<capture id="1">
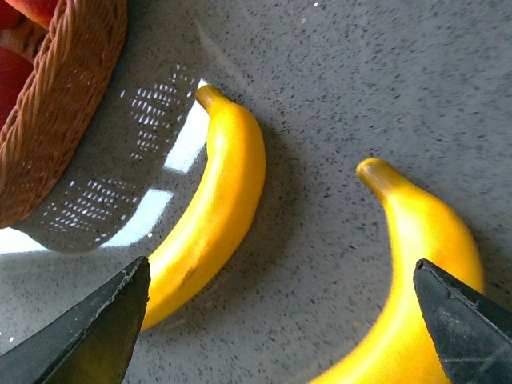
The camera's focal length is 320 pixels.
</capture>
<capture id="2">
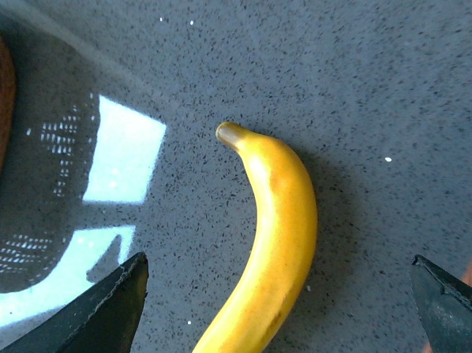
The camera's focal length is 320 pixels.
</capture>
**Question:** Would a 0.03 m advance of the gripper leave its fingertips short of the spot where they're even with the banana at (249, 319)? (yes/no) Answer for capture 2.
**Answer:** yes

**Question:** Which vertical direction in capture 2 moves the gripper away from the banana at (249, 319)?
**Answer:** up

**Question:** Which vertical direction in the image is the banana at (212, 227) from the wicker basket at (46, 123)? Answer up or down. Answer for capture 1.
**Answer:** down

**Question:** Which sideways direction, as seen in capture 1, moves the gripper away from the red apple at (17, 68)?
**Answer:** right

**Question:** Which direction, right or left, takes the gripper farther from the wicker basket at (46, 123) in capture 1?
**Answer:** right

